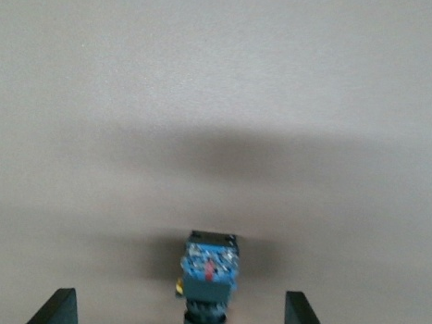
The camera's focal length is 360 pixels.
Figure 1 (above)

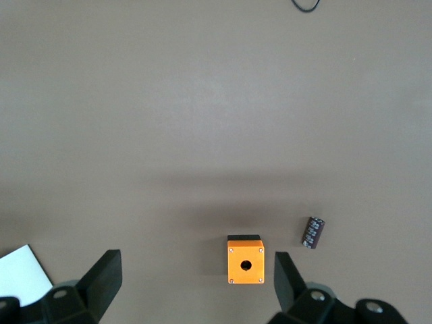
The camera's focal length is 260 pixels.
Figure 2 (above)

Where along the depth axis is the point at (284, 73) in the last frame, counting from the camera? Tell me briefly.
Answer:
53.0 centimetres from the camera.
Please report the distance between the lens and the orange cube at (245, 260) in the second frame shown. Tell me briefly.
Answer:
Its depth is about 53.0 centimetres.
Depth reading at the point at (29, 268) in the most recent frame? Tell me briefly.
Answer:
It's 56.8 centimetres away.
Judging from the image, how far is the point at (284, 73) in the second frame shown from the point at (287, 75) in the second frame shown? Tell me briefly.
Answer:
Straight line: 0.9 centimetres.
